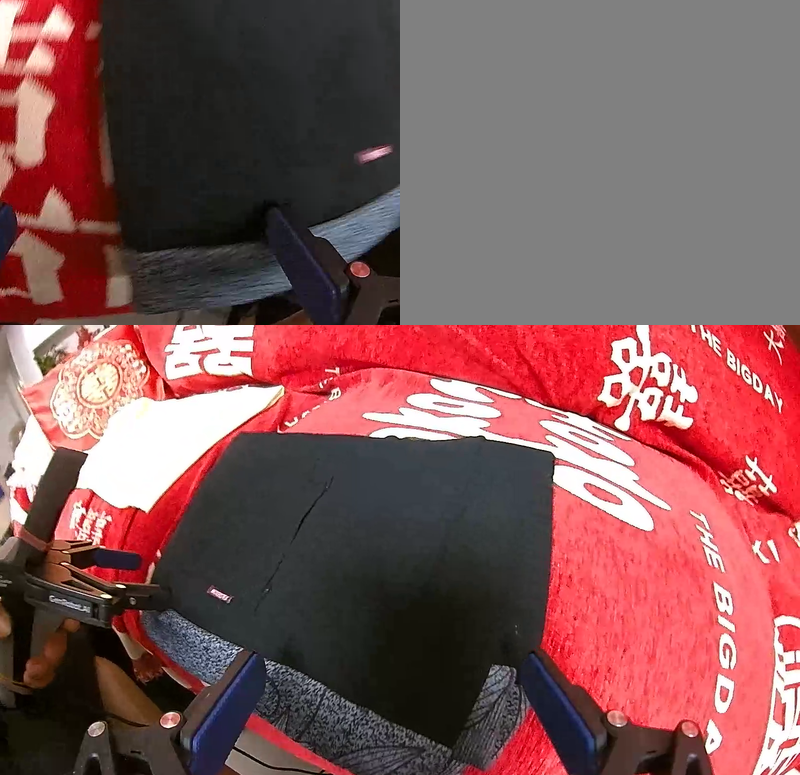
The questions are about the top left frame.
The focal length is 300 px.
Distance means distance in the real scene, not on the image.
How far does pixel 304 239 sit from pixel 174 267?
0.175ft

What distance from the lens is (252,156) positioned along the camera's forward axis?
0.125 metres

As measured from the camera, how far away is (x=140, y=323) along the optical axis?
22.46 inches

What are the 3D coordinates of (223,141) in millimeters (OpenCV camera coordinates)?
(10, -8, 124)

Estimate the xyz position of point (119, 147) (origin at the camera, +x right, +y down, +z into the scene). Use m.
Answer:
(-0.034, -0.006, 0.125)

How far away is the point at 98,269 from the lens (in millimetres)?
151

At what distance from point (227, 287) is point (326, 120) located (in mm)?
89

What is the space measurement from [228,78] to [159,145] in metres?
0.042

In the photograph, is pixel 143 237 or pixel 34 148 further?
pixel 34 148

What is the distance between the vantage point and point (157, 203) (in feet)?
0.396

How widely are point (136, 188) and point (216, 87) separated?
0.055 metres

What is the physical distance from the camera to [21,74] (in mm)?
146

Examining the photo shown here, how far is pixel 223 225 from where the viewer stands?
0.400ft

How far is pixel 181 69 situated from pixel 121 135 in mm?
39

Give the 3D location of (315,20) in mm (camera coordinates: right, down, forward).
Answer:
(67, -74, 144)

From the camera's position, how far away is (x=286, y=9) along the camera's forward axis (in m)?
0.139

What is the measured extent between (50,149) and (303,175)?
12.6cm

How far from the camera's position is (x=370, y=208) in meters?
0.138

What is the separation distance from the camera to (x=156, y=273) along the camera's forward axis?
0.396 ft
